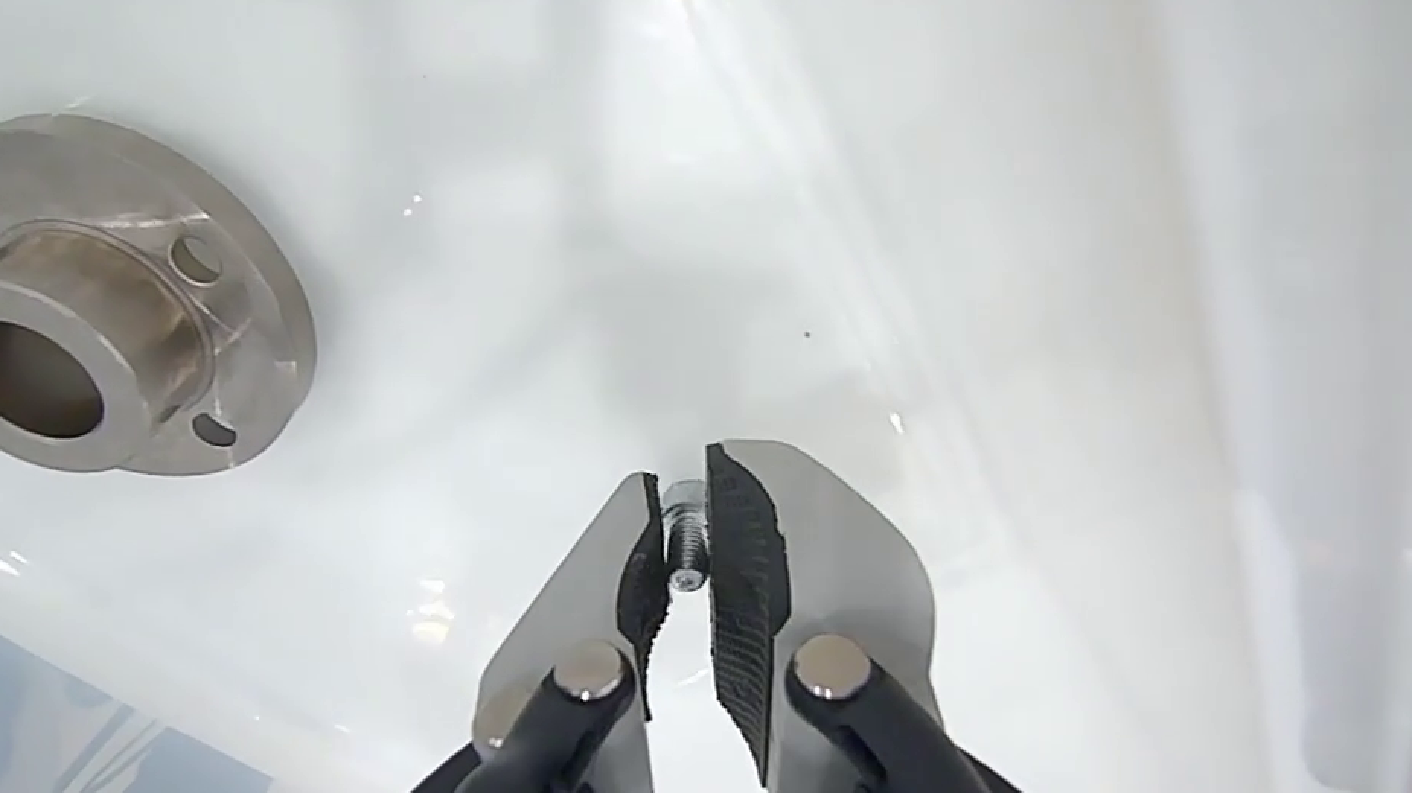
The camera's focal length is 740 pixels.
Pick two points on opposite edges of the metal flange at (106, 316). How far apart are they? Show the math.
Physical span: about 4.7 cm
Opposite edges: (106, 122), (106, 469)
Span in pixels = 469 - 122 = 347 px
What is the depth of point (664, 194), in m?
0.106
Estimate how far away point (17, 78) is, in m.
0.091
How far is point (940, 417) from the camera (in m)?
0.135
